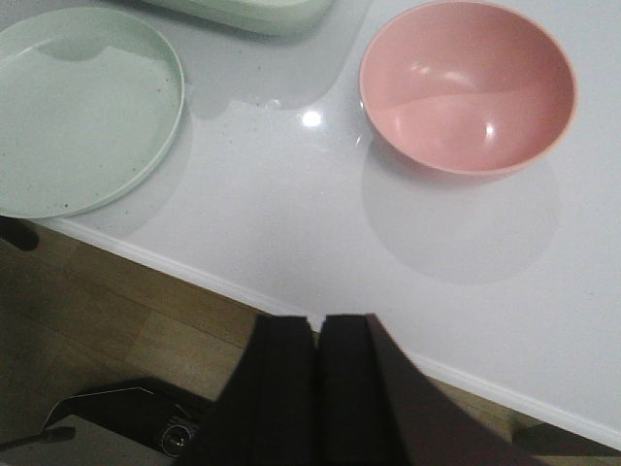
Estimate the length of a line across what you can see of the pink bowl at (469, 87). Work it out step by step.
Actual size ≈ 13.0 cm
Edges: (360, 87), (574, 87)
Size in the image = 574 - 360 = 214 px
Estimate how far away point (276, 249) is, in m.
0.328
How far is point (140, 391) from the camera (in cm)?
93.4
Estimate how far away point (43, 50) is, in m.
0.395
